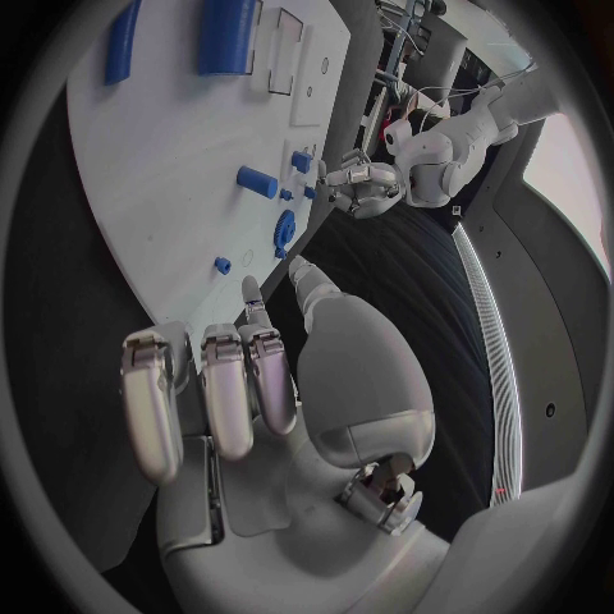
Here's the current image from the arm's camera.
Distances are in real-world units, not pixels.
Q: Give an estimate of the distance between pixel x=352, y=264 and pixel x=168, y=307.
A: The segment joining pixel x=352, y=264 and pixel x=168, y=307 has a length of 1009 mm.
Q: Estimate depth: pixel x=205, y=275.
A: Pixel x=205, y=275 appears at a camera distance of 156 mm.
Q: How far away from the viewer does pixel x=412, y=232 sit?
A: The z-distance from the camera to pixel x=412, y=232 is 1610 mm.
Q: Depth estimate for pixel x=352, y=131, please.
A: The camera is separated from pixel x=352, y=131 by 453 mm.
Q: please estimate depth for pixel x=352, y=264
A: The distance between the camera and pixel x=352, y=264 comes out to 1014 mm.
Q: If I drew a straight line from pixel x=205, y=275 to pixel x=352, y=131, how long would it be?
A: A straight line from pixel x=205, y=275 to pixel x=352, y=131 would be 605 mm long.
